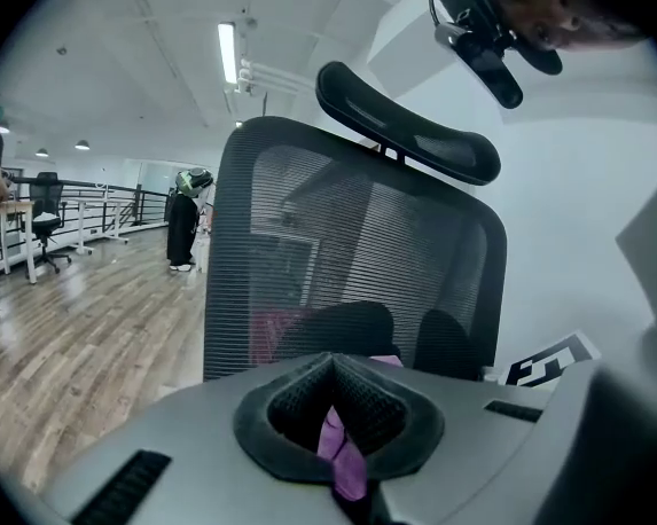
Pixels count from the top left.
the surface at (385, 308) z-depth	7.8in
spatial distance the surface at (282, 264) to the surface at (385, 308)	5.1in
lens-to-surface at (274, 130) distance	7.5in
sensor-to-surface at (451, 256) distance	9.8in
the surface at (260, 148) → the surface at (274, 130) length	1.5in
